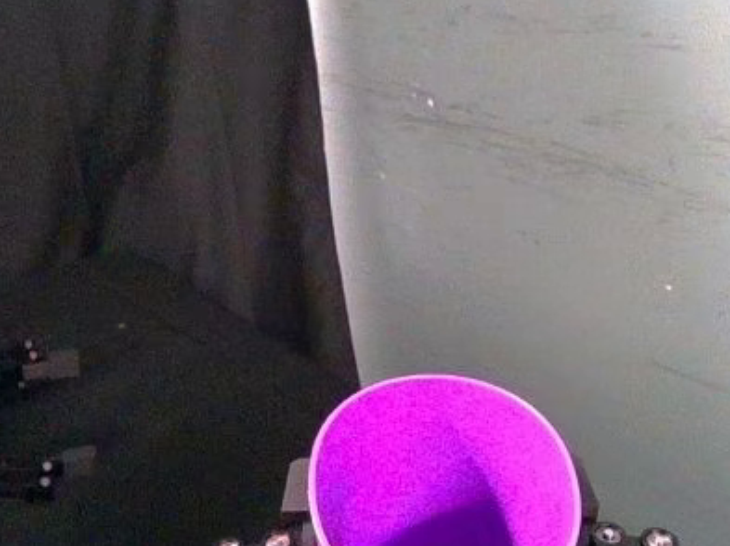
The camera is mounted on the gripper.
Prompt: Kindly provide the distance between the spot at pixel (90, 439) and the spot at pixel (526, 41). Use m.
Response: approx 0.556 metres

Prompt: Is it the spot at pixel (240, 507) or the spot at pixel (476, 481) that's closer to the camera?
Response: It's the spot at pixel (476, 481).

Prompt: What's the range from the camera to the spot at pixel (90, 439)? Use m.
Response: Somewhere near 0.609 metres.

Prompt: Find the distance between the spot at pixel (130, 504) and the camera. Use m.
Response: The camera is 0.544 metres from the spot at pixel (130, 504).

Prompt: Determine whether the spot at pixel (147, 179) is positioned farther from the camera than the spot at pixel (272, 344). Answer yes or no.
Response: yes

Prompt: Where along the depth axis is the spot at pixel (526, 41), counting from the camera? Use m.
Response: That's 0.738 metres.

